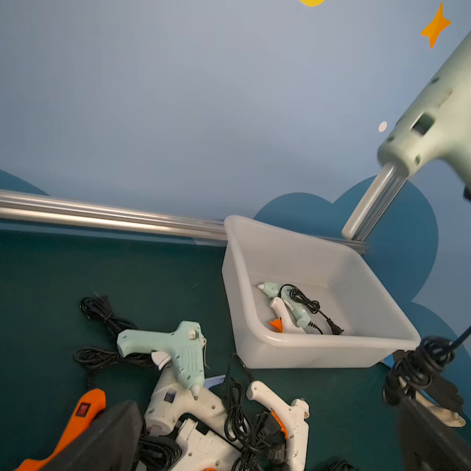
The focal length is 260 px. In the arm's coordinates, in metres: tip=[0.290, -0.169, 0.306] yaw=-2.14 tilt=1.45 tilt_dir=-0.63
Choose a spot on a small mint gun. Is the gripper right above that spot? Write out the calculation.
Small mint gun: at (181, 351)
Going straight down, the gripper lands: below the picture
Gap right in the picture ≈ -0.023 m
Gap up in the picture ≈ 0.164 m
Picture right, in the arm's axes = (cos(yaw), sin(yaw)) = (cos(-2.14), sin(-2.14)) = (-0.539, -0.842)
Picture up, in the arm's axes = (-sin(yaw), cos(yaw)) = (0.842, -0.539)
Move = gap right × picture right + gap up × picture up = -0.023 × (-0.539, -0.842) + 0.164 × (0.842, -0.539) = (0.150, -0.069) m
New position = tip + move = (0.290, -0.169) + (0.150, -0.069) = (0.440, -0.238) m
Length of the move = √(0.150² + (-0.069)²) = 0.165 m
Lined up (within 0.02 m)? 0.165 ≥ 0.02, so no
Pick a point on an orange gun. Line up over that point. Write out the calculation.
Orange gun: at (78, 419)
Going straight down, the gripper lands: below the picture
Gap right in the picture ≈ -0.102 m
Gap up in the picture ≈ 0.085 m
Picture right, in the arm's axes = (cos(yaw), sin(yaw)) = (cos(-2.14), sin(-2.14)) = (-0.539, -0.842)
Picture up, in the arm's axes = (-sin(yaw), cos(yaw)) = (0.842, -0.539)
Move = gap right × picture right + gap up × picture up = -0.102 × (-0.539, -0.842) + 0.085 × (0.842, -0.539) = (0.127, 0.040) m
New position = tip + move = (0.290, -0.169) + (0.127, 0.040) = (0.417, -0.129) m
Length of the move = √(0.127² + 0.040²) = 0.133 m
Already lined up (within 0.02 m)? 0.133 ≥ 0.02, so no
